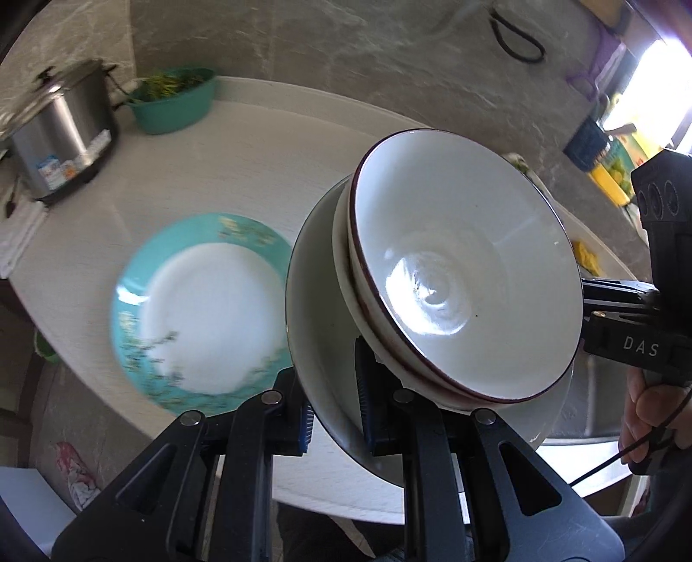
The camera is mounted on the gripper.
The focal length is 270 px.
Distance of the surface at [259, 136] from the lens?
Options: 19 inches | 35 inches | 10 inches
19 inches
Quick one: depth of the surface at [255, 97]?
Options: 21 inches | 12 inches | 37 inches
21 inches
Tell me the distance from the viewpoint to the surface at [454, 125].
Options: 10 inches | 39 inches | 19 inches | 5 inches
19 inches
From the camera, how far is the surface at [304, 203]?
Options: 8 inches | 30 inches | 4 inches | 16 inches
16 inches
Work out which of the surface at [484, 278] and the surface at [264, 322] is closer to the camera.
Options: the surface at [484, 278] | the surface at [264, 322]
the surface at [484, 278]
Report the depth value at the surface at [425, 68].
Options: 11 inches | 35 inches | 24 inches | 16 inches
16 inches
